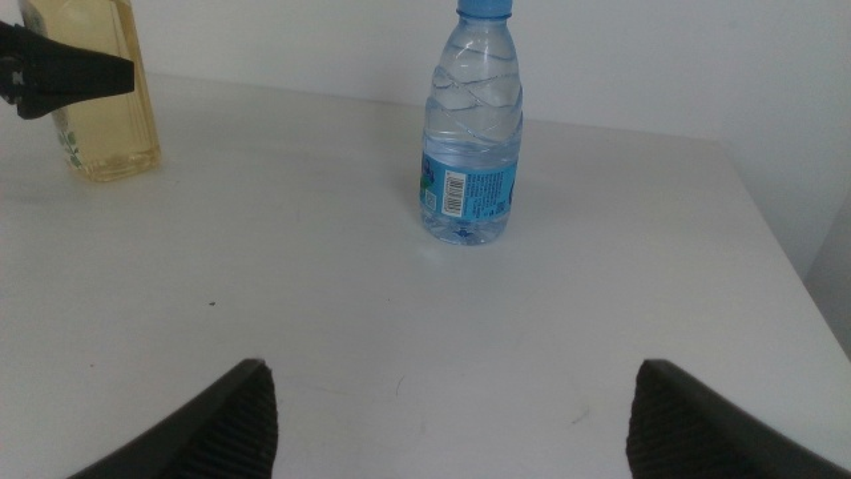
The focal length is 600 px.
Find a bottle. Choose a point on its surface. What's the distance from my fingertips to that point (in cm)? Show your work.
Where the fingertips would meet: at (458, 400), depth ≈ 11.9 cm
Bottle: at (474, 105), depth ≈ 37.1 cm
Ahead = object depth - fingertip depth = 37.1 - 11.9 = 25.2 cm
Right of the fingertips ≈ 2.3 cm
Down from the fingertips ≈ -11.4 cm
Straight-line distance = √(ahead² + right² + down²) = √(25.2² + 2.3² + (-11.4)²) = 27.8 cm
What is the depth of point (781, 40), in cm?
54.7
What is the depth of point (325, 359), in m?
0.327
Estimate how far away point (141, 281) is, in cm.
37.2
